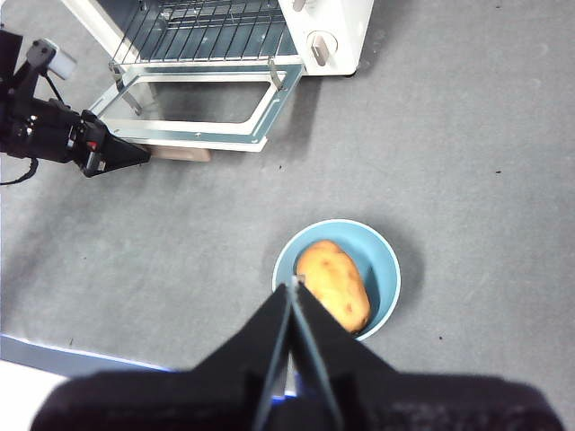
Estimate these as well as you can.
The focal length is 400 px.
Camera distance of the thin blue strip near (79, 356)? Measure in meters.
The thin blue strip near (79, 356) sits about 0.485 meters away.
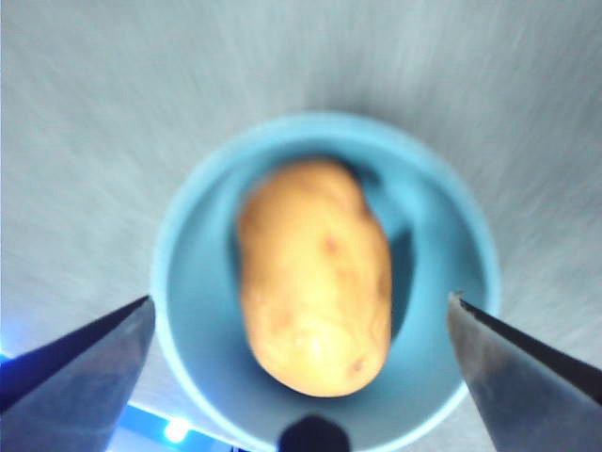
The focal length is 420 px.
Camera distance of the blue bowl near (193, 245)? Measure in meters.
The blue bowl near (193, 245) sits about 0.172 meters away.
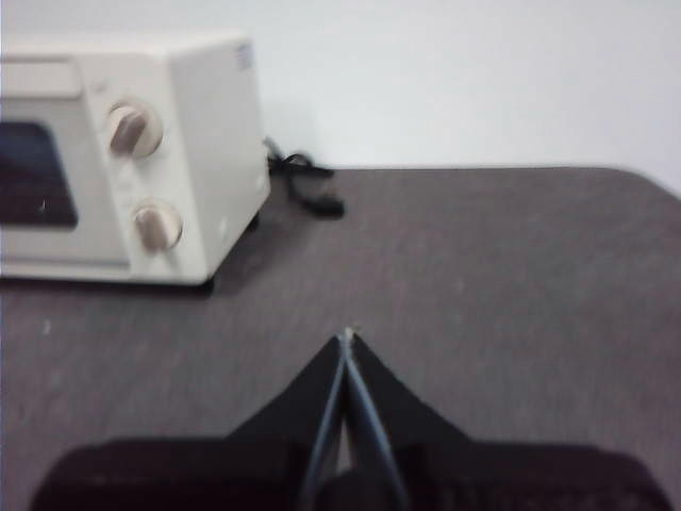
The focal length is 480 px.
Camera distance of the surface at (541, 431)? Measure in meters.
The surface at (541, 431) sits about 0.289 meters away.
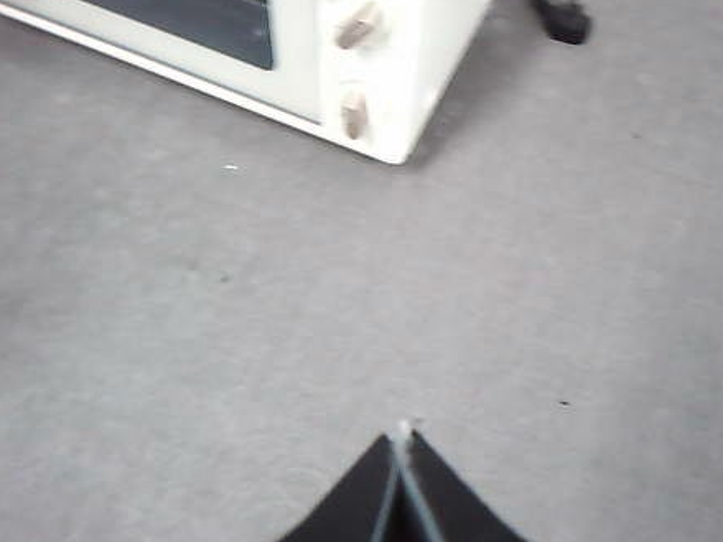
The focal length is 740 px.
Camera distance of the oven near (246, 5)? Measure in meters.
The oven near (246, 5) sits about 0.481 meters away.
